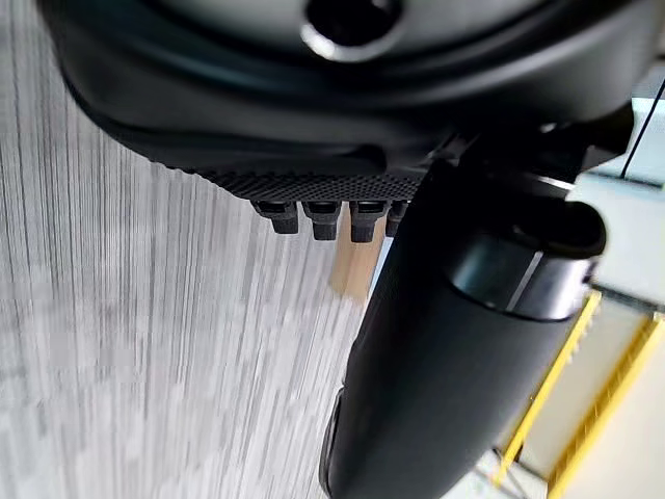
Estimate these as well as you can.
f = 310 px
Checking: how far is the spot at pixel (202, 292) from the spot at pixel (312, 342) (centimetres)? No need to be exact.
roughly 59 centimetres

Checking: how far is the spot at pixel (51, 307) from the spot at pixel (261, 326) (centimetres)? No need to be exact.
roughly 53 centimetres

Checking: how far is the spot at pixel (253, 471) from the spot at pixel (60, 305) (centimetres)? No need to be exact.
roughly 107 centimetres

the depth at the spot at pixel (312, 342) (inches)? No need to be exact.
roughly 50 inches

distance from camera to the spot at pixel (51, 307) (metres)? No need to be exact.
roughly 0.56 metres

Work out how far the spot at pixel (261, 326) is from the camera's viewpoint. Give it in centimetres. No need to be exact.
roughly 101 centimetres

